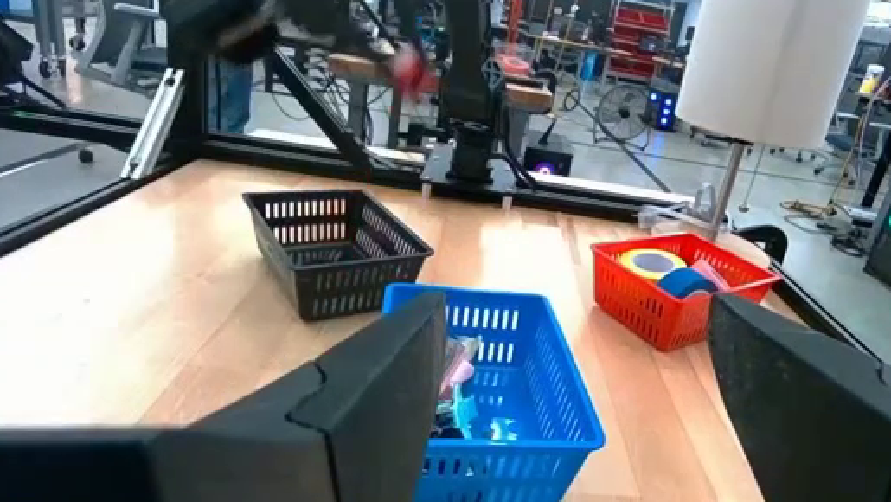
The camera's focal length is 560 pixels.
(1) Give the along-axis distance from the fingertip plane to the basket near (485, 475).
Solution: 11.0 cm in the pointing direction.
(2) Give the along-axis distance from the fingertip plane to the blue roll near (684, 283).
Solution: 32.0 cm in the pointing direction.
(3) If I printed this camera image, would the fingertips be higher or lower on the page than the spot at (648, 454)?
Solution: The fingertips are higher in the camera image.
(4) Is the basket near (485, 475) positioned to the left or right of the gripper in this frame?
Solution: I'd say left.
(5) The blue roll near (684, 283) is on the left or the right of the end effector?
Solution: Hmm, right.
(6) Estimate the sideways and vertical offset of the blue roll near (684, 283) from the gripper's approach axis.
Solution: Move 11.5 cm to the right and 15.3 cm down.
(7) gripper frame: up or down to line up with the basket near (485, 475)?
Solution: In the gripper's frame, the vertical direction toward the basket near (485, 475) is down.
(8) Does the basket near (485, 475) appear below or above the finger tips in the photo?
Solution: In the photo, the basket near (485, 475) is below the finger tips.
